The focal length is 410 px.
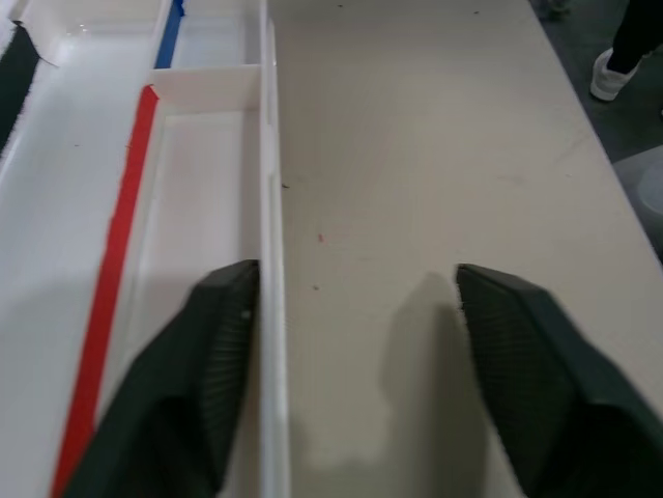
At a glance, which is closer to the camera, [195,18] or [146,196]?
[146,196]

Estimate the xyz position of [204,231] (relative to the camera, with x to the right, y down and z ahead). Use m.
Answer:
(-0.036, -0.006, 0.118)

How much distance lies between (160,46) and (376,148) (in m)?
0.084

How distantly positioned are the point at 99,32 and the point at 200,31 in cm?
4.1

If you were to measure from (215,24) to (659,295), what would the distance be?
0.181 m

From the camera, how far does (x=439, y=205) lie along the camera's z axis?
128 millimetres

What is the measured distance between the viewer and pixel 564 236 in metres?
0.123

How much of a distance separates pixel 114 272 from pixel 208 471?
2.31 inches

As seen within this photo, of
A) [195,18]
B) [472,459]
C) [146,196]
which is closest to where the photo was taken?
[472,459]

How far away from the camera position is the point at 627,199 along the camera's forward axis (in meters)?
0.130

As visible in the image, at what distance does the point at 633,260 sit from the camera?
0.388 feet

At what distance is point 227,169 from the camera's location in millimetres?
130

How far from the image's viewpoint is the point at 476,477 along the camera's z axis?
0.088 meters

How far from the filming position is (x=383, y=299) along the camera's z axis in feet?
0.366

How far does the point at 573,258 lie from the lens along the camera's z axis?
0.389ft

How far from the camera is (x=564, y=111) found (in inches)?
5.96

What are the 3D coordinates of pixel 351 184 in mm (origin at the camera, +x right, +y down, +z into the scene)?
(7, -21, 131)

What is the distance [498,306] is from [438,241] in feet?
0.130

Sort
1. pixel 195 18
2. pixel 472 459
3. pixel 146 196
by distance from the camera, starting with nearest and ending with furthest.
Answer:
pixel 472 459
pixel 146 196
pixel 195 18

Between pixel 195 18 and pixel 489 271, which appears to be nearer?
pixel 489 271

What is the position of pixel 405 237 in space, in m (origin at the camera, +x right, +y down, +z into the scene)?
(0.022, -0.004, 0.122)

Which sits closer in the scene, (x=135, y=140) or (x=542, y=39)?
(x=135, y=140)
